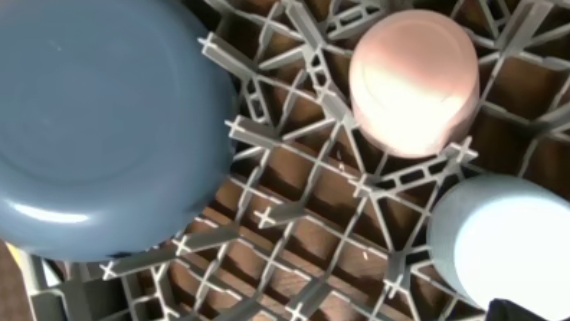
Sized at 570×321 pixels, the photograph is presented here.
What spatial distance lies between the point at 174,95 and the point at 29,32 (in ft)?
0.31

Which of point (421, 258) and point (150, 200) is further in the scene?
point (421, 258)

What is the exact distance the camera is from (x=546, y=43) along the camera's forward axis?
303mm

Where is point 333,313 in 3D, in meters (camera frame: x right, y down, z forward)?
(0.033, 0.107, 0.330)

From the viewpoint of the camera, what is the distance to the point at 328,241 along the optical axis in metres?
0.33

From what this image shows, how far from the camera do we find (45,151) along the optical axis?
25.6 cm

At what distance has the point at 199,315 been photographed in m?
0.34

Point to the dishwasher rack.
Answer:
(291, 303)

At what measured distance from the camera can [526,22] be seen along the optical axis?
24.1 centimetres

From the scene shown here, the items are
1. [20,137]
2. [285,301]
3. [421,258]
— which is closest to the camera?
[20,137]

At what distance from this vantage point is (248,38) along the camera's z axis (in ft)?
1.16

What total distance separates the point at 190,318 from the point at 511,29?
0.904ft

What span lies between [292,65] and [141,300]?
0.692ft

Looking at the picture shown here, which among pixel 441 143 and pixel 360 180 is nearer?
pixel 441 143

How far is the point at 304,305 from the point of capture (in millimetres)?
253

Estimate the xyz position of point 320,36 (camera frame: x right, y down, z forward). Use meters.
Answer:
(0.023, -0.081, 0.313)

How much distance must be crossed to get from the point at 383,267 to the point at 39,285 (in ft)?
0.74

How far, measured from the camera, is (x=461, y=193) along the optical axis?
0.26 meters
